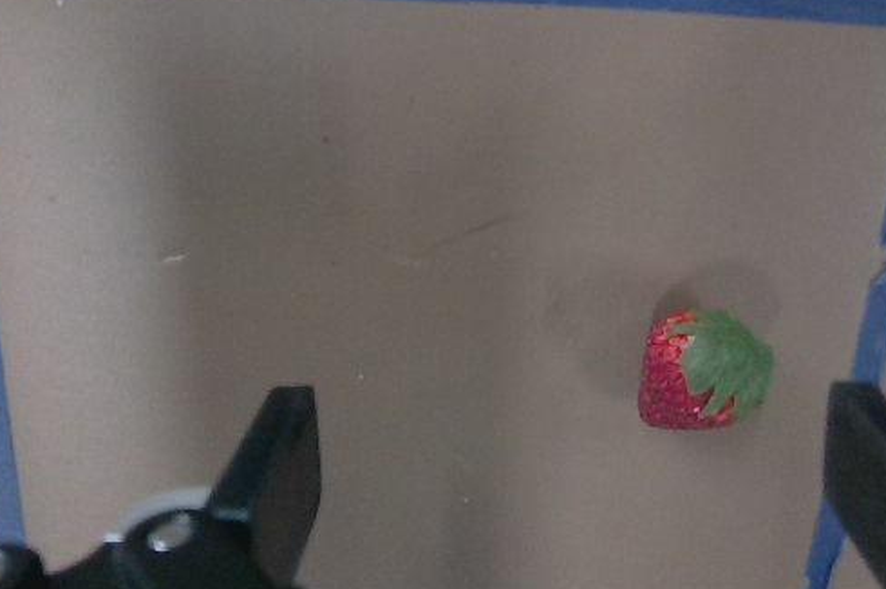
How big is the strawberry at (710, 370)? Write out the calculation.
Actual size ≈ 3.1 cm
Edges: (642, 370), (771, 370)
Apparent size = 771 - 642 = 129 px
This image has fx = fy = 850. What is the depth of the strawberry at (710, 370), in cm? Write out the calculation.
Distance from the camera = focal length * actual size / apparent size = 850 * 3.1 / 129 = 20.4 cm
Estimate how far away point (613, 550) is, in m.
0.25
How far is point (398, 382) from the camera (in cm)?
22.9
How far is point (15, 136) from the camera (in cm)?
20.4
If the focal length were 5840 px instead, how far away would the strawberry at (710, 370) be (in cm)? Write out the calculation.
Distance from the camera = focal length * actual size / apparent size = 5840 * 3.1 / 129 = 140.3 cm
